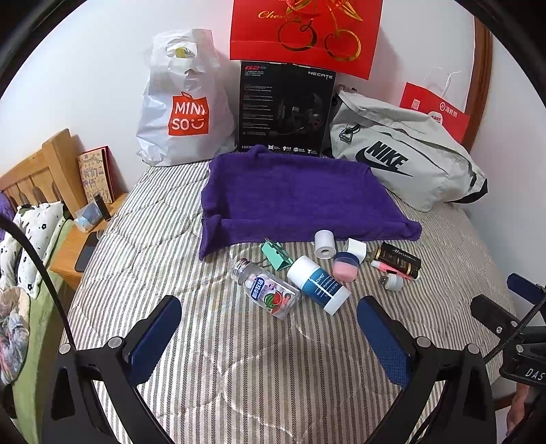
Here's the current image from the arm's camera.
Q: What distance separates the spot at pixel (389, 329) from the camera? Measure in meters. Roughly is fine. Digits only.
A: 0.07
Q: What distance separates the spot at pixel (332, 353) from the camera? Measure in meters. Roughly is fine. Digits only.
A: 0.20
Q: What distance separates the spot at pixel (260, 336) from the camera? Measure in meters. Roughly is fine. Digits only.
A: 0.21
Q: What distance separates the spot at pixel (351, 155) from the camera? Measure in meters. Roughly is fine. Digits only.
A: 0.45
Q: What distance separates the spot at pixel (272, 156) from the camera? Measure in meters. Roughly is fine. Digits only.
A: 0.42
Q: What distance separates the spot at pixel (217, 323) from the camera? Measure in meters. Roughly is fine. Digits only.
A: 0.22
